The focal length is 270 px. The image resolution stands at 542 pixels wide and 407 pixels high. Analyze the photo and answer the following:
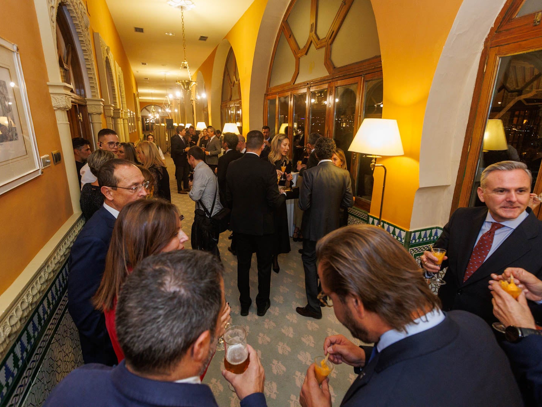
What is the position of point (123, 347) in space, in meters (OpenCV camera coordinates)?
(-0.36, 0.35, 0.66)

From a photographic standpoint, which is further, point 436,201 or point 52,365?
point 436,201

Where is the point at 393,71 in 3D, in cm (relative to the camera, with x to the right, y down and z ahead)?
(125, -135, 280)

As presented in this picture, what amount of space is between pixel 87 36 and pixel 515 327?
4934 millimetres

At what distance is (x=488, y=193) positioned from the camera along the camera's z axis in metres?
1.57

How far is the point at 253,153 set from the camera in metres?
2.71

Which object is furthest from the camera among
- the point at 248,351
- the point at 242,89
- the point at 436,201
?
the point at 242,89

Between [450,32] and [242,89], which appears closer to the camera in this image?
[450,32]

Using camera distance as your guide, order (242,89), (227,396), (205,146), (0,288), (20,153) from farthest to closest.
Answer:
(205,146) > (242,89) > (227,396) > (20,153) > (0,288)

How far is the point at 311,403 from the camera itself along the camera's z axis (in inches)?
40.8

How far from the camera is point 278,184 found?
4.27m

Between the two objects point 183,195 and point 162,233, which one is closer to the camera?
point 162,233

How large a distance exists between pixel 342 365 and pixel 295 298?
983 mm

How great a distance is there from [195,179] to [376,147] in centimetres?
197

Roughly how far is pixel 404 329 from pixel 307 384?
0.48 m

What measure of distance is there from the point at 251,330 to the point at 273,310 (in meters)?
0.37

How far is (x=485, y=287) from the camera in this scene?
1.54 metres

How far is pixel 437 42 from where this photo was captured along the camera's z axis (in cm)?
235

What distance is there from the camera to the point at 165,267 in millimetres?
726

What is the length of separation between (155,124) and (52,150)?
20.8 meters

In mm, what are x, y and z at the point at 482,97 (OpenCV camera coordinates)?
(1905, -954, 2487)

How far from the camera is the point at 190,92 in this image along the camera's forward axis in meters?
13.8

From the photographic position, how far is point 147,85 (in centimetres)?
1727
